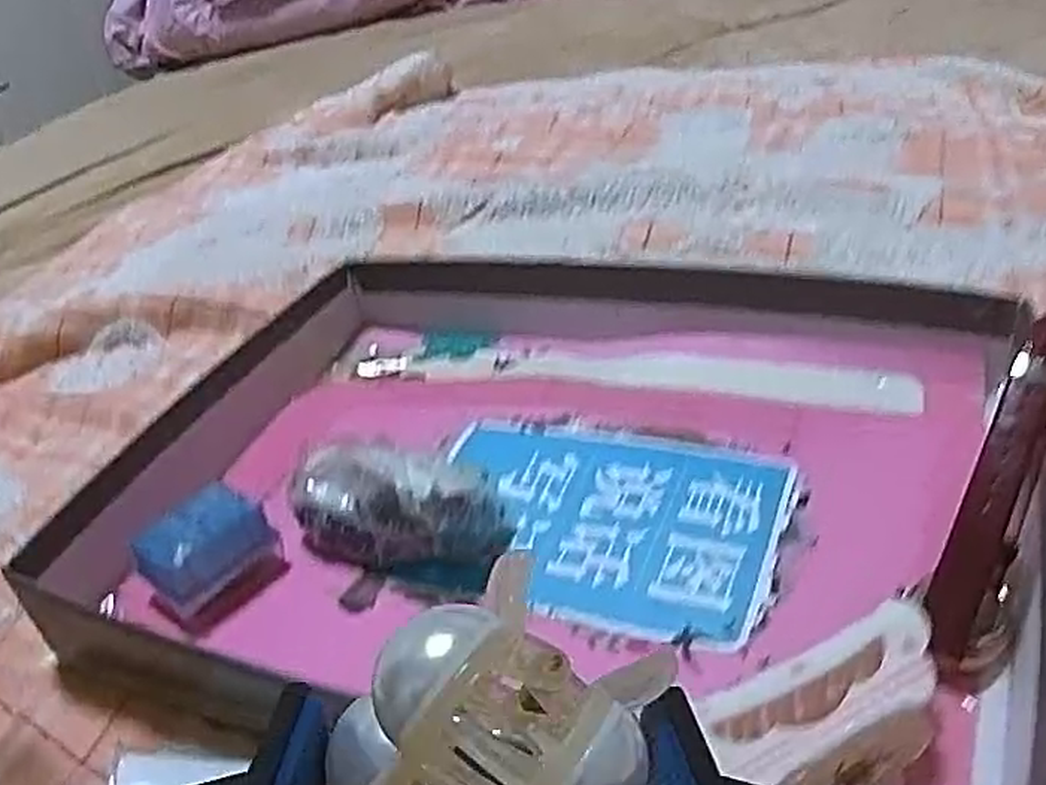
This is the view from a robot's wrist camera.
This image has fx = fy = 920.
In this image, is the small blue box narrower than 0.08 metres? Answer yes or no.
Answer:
yes
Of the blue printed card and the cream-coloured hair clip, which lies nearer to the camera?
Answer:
the cream-coloured hair clip
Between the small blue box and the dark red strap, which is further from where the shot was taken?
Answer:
the small blue box
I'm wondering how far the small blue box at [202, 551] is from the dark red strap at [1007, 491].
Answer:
0.238 metres
